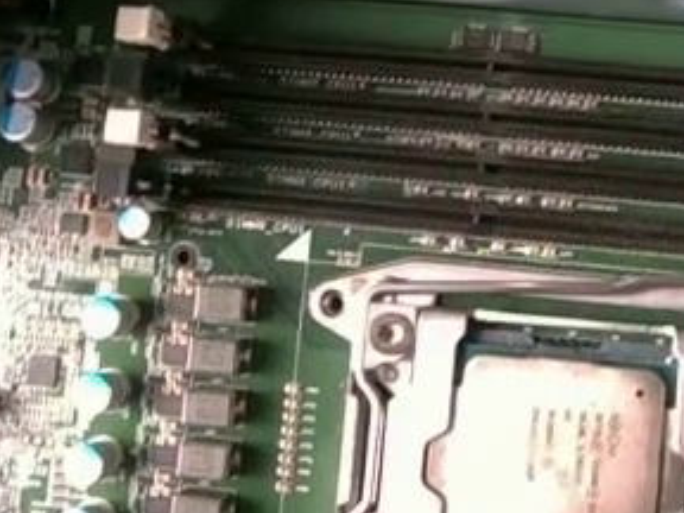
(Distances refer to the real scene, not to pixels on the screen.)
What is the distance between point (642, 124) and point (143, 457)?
0.121m

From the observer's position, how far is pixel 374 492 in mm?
184

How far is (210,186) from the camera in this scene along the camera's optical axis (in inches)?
7.73

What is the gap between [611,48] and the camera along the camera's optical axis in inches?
7.24

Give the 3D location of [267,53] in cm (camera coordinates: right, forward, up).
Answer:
(-1.5, 19.6, 4.2)

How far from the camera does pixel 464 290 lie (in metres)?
0.185

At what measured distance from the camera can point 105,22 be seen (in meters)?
0.203

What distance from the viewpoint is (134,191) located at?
0.599 ft

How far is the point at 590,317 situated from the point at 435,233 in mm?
35

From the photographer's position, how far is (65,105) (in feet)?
0.669

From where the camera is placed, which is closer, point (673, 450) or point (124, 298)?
point (673, 450)

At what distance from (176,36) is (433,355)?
0.261 feet

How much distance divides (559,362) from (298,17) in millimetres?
88

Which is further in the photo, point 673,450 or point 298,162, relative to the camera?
point 298,162

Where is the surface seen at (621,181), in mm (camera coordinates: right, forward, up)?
(55, 182, 15)

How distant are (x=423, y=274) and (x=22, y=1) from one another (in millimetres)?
100

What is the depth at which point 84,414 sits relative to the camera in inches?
7.86

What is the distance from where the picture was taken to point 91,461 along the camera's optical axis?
19.1cm

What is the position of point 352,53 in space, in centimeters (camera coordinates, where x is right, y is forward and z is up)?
(0.2, 19.3, 4.2)
